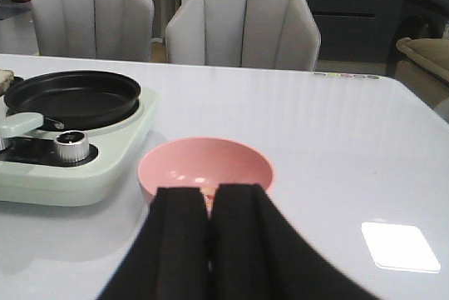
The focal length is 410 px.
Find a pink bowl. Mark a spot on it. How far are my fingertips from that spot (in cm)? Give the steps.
Where the fingertips would meet: pixel (210, 217), depth ≈ 11.7 cm
Pink bowl: pixel (207, 162), depth ≈ 44.2 cm
Ahead = object depth - fingertip depth = 44.2 - 11.7 = 32.5 cm
Right of the fingertips ≈ 0.5 cm
Down from the fingertips ≈ 3.1 cm
Total distance = sqrt(ahead^2 + right^2 + down^2) = sqrt(32.5^2 + 0.5^2 + 3.1^2) = 32.7 cm
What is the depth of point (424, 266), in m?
0.369
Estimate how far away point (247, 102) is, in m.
0.725
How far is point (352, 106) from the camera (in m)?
0.725
